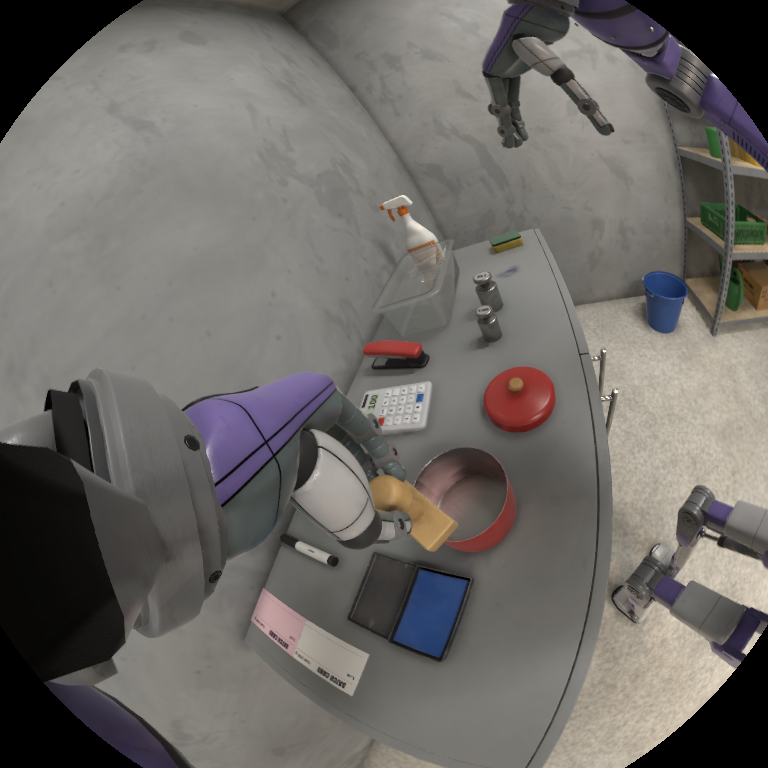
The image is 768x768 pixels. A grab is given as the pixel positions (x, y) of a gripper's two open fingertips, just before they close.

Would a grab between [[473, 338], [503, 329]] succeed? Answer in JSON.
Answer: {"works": false, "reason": "misses"}

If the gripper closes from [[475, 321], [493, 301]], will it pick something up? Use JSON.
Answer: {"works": false, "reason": "slips"}

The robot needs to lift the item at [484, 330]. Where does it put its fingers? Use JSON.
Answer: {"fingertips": [[474, 328], [503, 318]]}

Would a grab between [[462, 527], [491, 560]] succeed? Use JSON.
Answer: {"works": true}

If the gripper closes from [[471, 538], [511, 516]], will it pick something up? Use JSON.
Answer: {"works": false, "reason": "too_narrow"}

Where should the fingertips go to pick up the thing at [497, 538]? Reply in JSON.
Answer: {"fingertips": [[485, 523], [505, 541]]}

